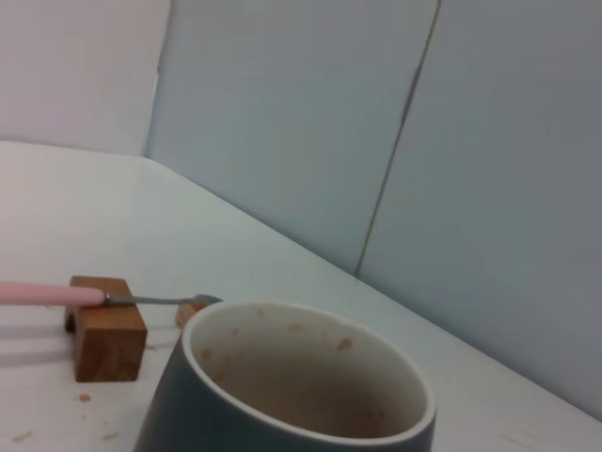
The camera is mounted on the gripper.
- What distance is pixel (133, 339) from the camera at, in cm? Roughly is fine.
- I'd estimate 28 centimeters.
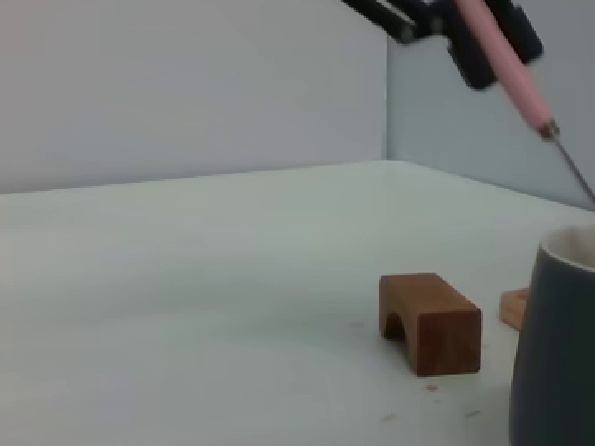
- What distance is pixel (187, 83) from the camera at, in cm? Roughly is fine.
- I'd estimate 89 centimeters.
